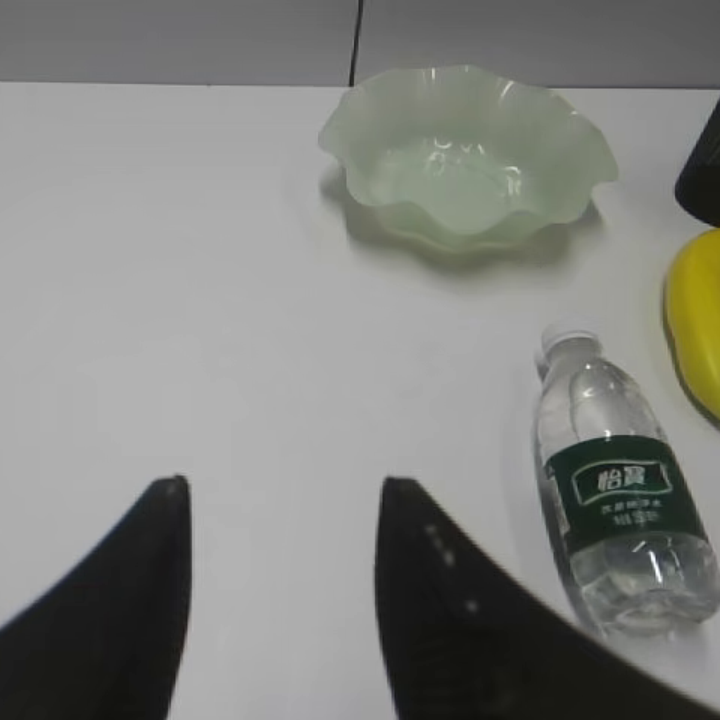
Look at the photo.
Seen from the wrist camera, the banana is offset from the fingertips by 25.9 centimetres right.
The left-right offset of the bottle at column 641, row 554 with respect to the end effector is 16.4 centimetres right.
